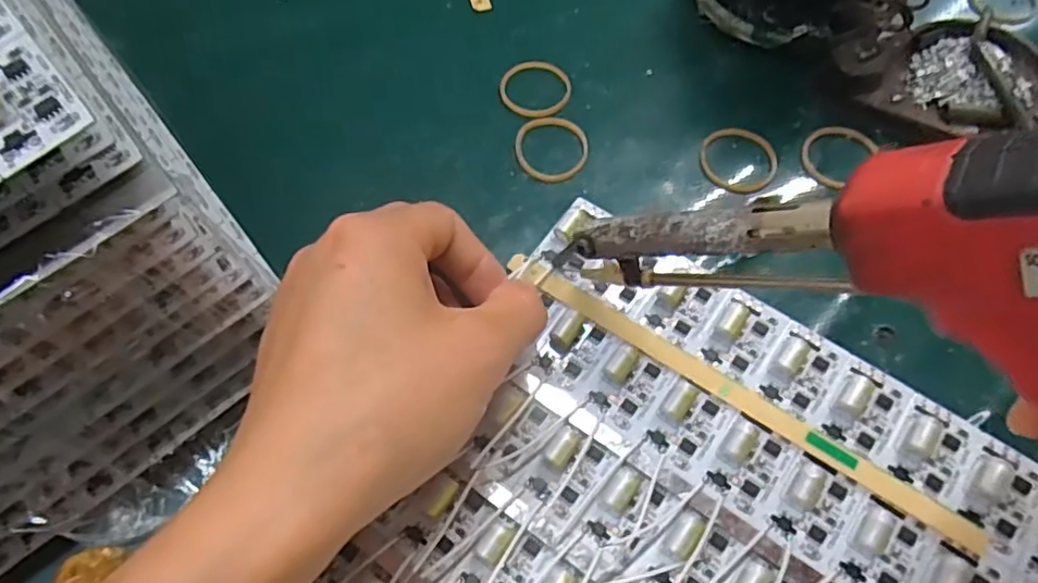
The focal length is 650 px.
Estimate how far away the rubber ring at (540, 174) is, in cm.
26.4
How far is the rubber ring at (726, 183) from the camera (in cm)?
26.0
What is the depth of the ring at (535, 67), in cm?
27.7
